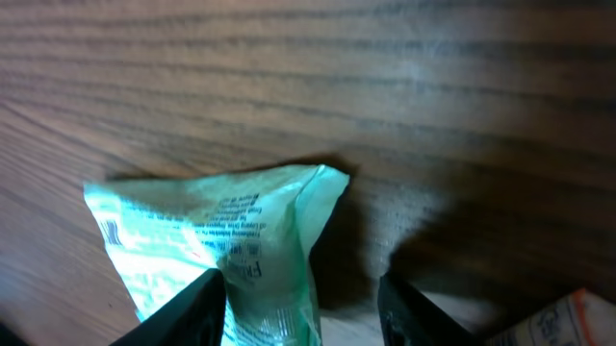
how much do we shift the wrist sideways to center the fingers on the packet at [236, 222]
2.1 cm left
Estimate the distance between the camera and the packet at [236, 222].
approx. 9.7 cm
